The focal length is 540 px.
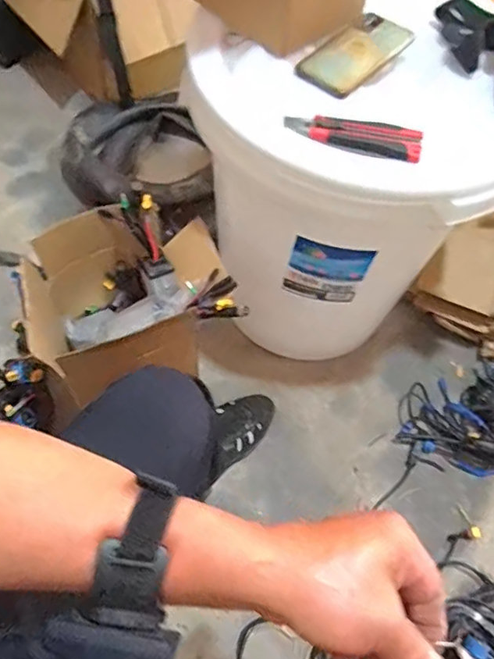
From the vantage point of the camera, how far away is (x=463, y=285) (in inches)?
40.55

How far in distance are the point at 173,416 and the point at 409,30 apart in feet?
1.870

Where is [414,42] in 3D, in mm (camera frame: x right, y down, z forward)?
(210, -361, 681)

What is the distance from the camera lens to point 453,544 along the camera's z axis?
2.915 feet

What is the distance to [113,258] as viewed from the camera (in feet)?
2.714

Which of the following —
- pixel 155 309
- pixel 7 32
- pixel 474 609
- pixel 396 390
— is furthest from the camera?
pixel 7 32

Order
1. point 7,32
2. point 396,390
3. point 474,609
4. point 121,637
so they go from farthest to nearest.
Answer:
point 7,32 → point 396,390 → point 474,609 → point 121,637

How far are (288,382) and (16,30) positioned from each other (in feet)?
3.752

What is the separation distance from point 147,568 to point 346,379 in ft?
2.537

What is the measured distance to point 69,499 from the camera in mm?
281

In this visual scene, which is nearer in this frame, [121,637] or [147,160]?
[121,637]

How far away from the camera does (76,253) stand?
0.774 meters

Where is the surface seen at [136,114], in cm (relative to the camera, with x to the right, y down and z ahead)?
(-25.9, -50.2, 126.4)

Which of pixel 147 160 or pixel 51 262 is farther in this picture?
pixel 147 160

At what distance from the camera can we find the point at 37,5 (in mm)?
1148

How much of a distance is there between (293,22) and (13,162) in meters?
0.840

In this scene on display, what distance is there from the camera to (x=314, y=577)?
0.907ft

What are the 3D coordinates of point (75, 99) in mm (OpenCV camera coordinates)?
(-409, -548, 1291)

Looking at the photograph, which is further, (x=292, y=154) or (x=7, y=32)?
(x=7, y=32)

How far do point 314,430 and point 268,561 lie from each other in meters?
0.702

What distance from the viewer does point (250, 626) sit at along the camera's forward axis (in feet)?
2.664

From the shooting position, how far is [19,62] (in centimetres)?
139.8

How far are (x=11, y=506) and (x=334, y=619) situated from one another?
171 millimetres
